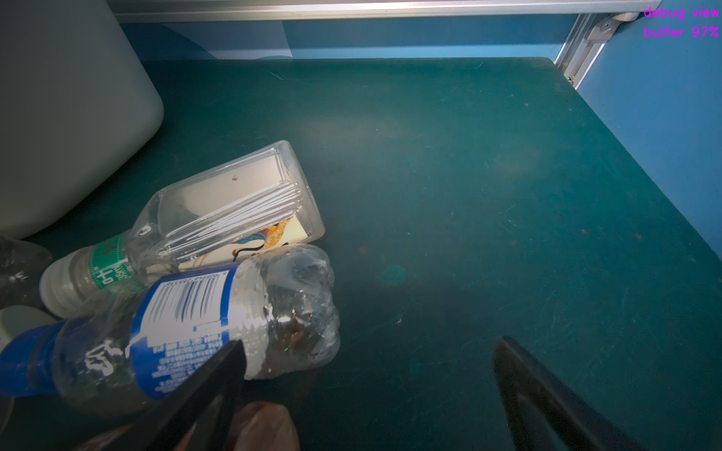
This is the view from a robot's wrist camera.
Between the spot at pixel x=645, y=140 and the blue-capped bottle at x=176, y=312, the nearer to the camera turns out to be the blue-capped bottle at x=176, y=312.
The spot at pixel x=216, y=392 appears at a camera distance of 84 millimetres.
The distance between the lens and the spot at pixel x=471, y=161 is 246 millimetres.
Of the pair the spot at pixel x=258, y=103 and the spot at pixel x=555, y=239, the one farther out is the spot at pixel x=258, y=103.
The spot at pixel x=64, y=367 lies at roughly 107 millimetres from the camera.
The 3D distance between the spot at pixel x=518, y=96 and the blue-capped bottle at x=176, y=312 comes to 376 millimetres.
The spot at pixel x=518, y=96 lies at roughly 308 millimetres from the camera.
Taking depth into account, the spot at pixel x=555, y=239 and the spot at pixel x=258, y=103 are 334 millimetres apart.
